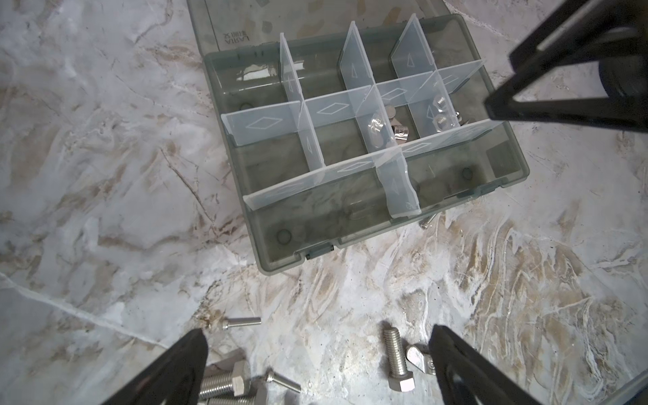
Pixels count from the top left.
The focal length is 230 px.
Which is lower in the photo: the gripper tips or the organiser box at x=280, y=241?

The gripper tips.

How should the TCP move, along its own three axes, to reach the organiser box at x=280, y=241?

0.039 meters left, 0.045 meters down, 0.139 meters forward.

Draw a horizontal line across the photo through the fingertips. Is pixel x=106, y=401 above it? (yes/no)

No.

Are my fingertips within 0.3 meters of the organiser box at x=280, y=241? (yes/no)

Yes.

